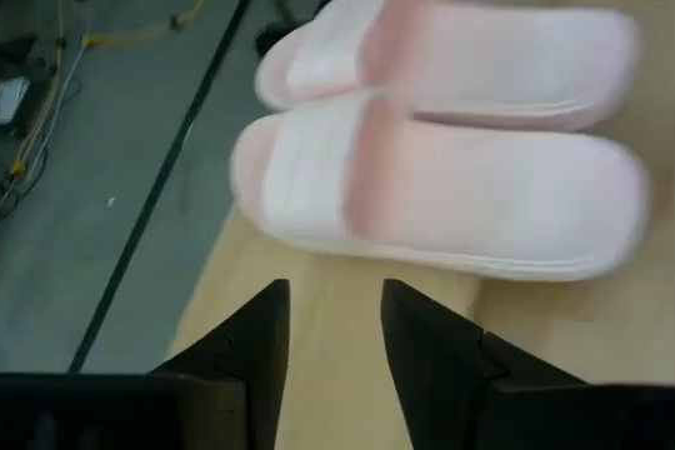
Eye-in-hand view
Need the farther of the wide strap at 311,161 and the pink slide at 514,205 from the camera. Answer: wide strap
Give me the width of the pink slide at 514,205, please. Use metres. Leave out the unit. Answer: 0.084
What is the longest measurement of the pink slide at 514,205 (metres)? Leave out the unit. Answer: 0.244
